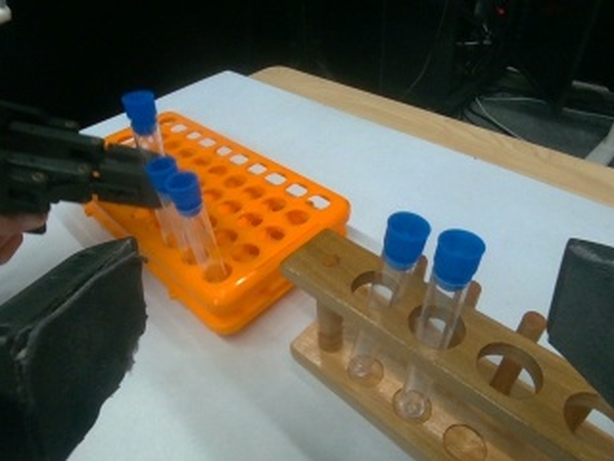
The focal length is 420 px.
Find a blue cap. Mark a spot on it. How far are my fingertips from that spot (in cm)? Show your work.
Where the fingertips would meet: pixel (335, 254), depth ≈ 11.2 cm
Blue cap: pixel (409, 227), depth ≈ 15.7 cm
Ahead = object depth - fingertip depth = 15.7 - 11.2 = 4.5 cm
Right of the fingertips ≈ 3.2 cm
Down from the fingertips ≈ -0.7 cm
Total distance = sqrt(ahead^2 + right^2 + down^2) = sqrt(4.5^2 + 3.2^2 + (-0.7)^2) = 5.6 cm
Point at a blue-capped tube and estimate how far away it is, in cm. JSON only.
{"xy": [459, 246], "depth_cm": 14.7}
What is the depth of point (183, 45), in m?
1.272
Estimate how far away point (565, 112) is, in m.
1.731
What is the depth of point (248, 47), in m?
1.495
